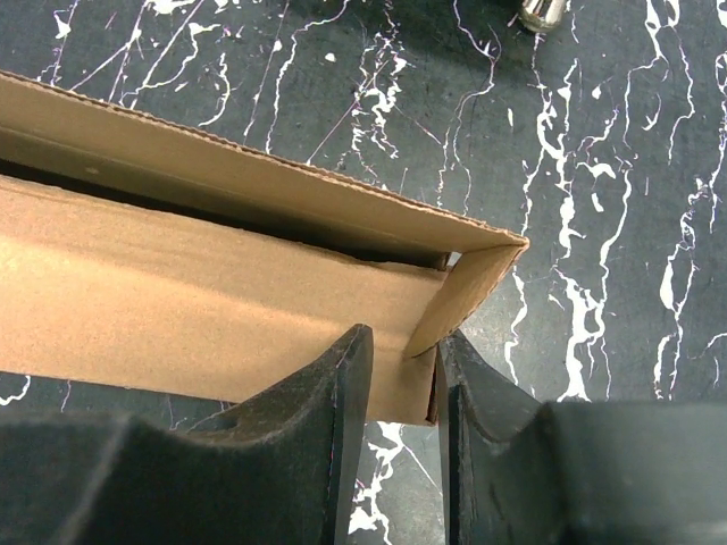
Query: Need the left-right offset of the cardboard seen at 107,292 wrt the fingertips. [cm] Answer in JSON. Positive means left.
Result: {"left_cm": 9.1}
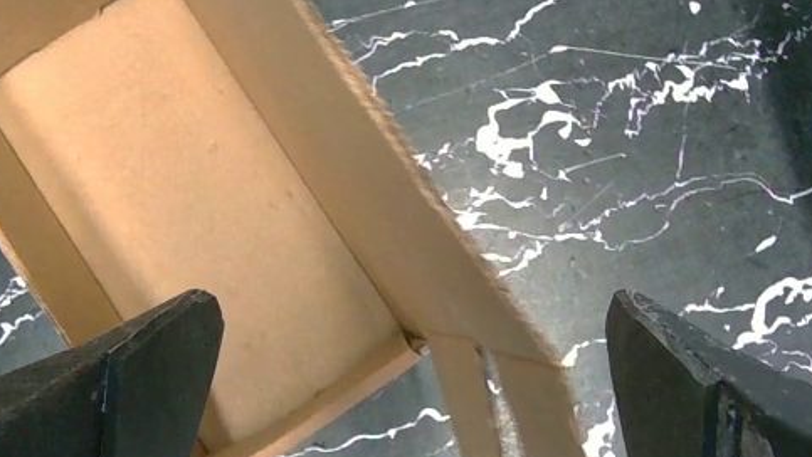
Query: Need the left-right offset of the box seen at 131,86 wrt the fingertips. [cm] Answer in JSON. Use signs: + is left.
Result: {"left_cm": 11.3}
